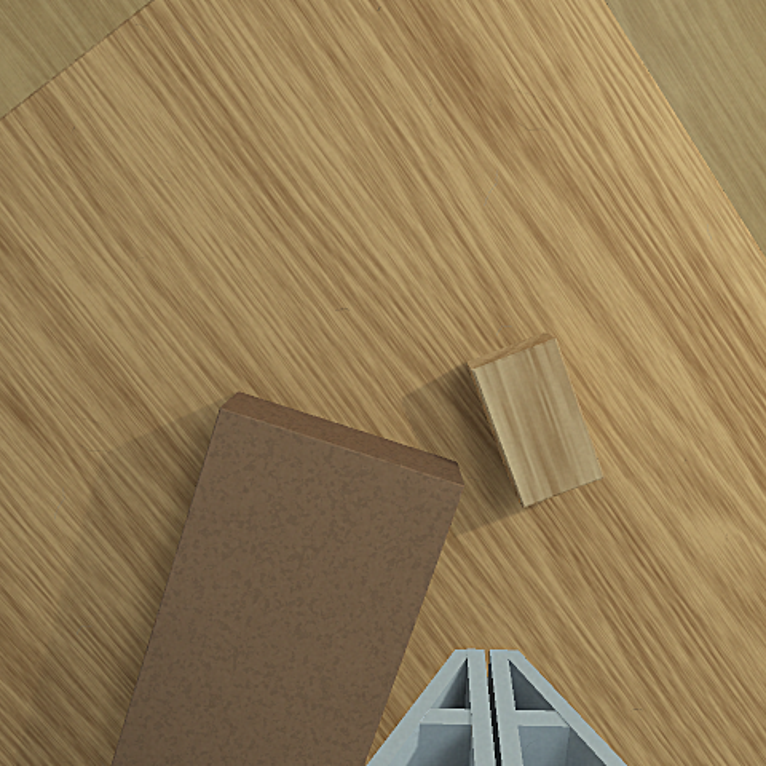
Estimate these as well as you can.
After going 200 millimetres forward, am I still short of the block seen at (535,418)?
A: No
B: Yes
B
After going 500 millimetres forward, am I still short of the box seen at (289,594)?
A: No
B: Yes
A
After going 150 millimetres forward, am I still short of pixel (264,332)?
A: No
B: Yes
B
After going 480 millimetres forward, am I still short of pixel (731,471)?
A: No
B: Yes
A
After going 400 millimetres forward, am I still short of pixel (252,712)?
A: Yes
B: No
B
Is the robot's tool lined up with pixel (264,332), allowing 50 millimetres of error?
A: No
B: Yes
A
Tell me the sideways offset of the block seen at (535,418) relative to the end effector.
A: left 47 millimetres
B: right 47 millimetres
B
